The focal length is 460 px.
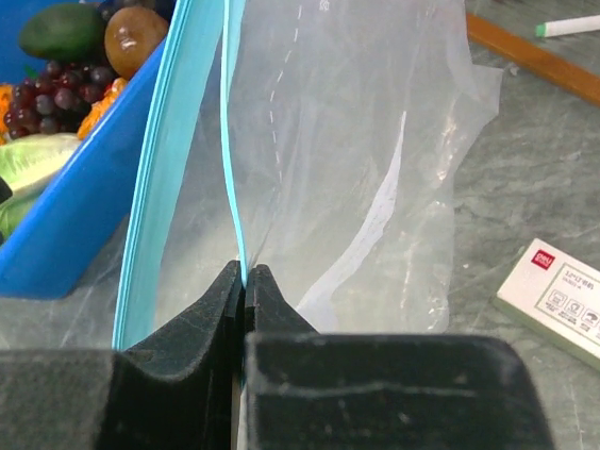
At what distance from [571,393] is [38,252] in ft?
1.504

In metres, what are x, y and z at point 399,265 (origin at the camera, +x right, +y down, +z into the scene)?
(0.087, 0.036, 0.417)

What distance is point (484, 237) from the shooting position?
410 mm

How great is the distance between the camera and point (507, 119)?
44.4 centimetres

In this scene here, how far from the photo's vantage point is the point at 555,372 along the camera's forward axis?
362 mm

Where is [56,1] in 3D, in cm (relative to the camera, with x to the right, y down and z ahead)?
(-31.7, -29.2, 57.2)

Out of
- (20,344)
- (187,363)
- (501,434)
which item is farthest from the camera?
(20,344)

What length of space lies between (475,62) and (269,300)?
0.448 m

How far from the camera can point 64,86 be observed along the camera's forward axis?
44.3 centimetres

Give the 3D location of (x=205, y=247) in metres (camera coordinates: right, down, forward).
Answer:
(-0.098, 0.023, 0.473)

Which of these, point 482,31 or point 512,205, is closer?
point 512,205

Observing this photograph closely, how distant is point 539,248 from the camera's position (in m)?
0.363

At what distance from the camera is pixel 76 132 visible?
45.9cm

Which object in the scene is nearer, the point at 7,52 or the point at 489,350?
the point at 489,350

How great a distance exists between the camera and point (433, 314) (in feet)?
1.292

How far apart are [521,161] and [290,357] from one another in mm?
446

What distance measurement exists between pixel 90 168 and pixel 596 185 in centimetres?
44.2

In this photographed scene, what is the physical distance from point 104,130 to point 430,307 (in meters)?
0.322

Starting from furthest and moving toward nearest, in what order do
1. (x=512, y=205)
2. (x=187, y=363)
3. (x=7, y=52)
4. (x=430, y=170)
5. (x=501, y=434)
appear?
1. (x=7, y=52)
2. (x=430, y=170)
3. (x=512, y=205)
4. (x=187, y=363)
5. (x=501, y=434)

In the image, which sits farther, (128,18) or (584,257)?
(128,18)

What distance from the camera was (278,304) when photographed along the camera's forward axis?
0.345ft

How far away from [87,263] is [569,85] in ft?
1.658

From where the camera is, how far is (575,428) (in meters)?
0.347
